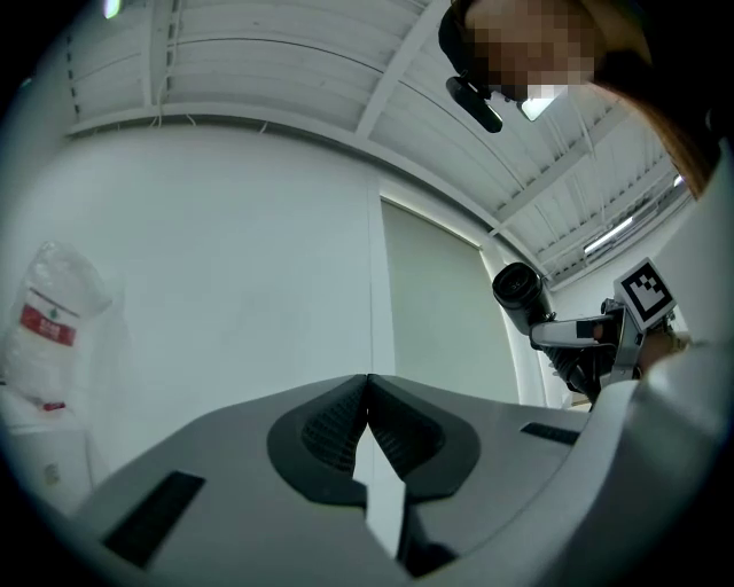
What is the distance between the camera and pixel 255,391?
Depth: 39.5 cm.
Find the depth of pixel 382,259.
The camera is 80.9 cm from pixel 382,259.
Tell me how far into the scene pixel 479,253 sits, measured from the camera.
Depth: 187.1 cm.
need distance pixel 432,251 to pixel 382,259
My estimate is 77.1 cm.
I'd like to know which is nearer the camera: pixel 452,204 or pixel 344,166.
Looks like pixel 344,166.
